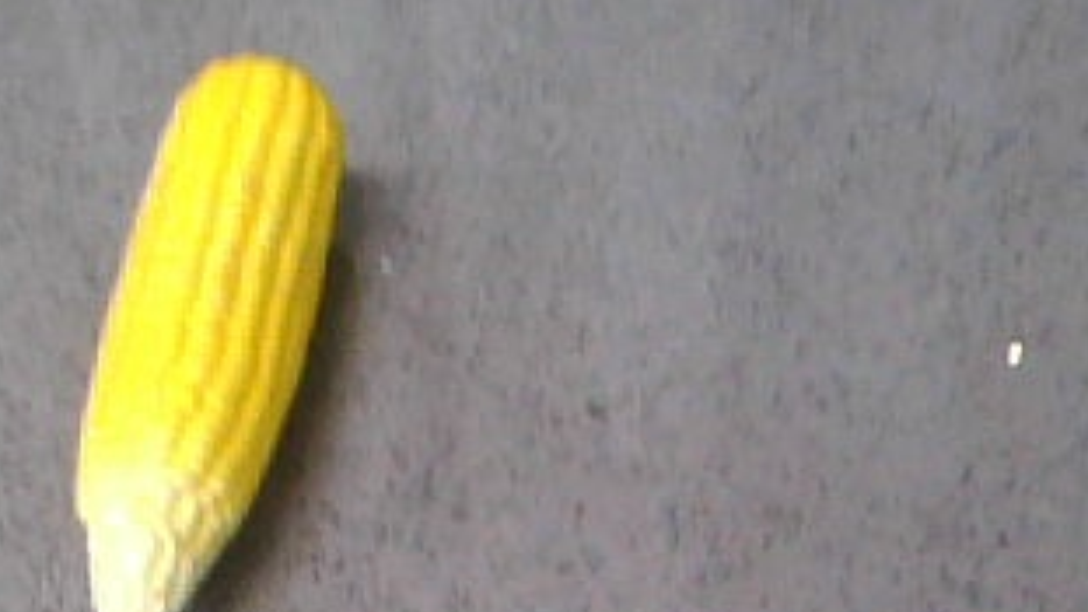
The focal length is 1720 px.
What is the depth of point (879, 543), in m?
0.388
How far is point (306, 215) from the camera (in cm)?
42.7
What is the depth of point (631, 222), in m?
0.476
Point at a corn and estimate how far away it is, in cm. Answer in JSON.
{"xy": [211, 316], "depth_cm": 39.0}
